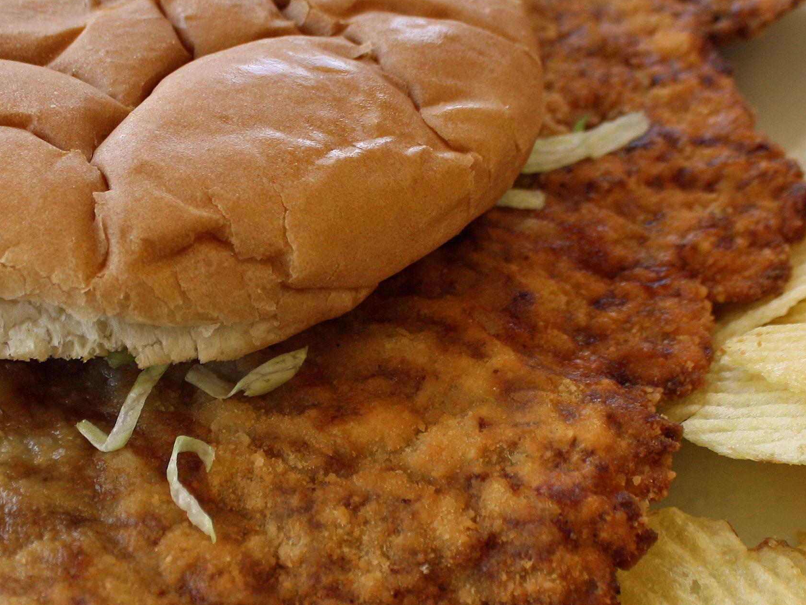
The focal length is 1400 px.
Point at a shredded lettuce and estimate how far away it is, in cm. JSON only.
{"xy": [584, 143], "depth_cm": 23.7}
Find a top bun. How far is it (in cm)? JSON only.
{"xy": [119, 116], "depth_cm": 18.5}
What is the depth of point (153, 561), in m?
0.18
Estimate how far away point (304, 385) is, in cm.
19.5
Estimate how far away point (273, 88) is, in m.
0.19
